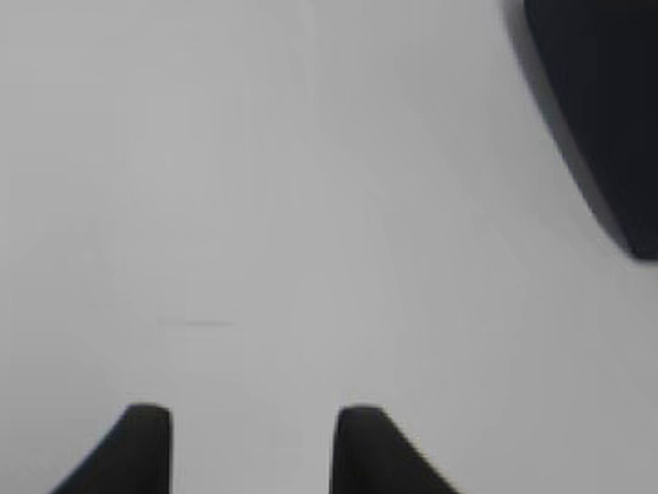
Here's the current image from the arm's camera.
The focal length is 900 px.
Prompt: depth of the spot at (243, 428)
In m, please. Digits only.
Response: 0.38

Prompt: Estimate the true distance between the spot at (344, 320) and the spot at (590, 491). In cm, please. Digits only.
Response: 13

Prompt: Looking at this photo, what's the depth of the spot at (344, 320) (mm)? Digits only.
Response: 431

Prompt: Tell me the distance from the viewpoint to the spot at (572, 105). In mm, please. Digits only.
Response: 526

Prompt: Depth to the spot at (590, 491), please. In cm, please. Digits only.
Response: 39

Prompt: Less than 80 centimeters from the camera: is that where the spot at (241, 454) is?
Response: yes

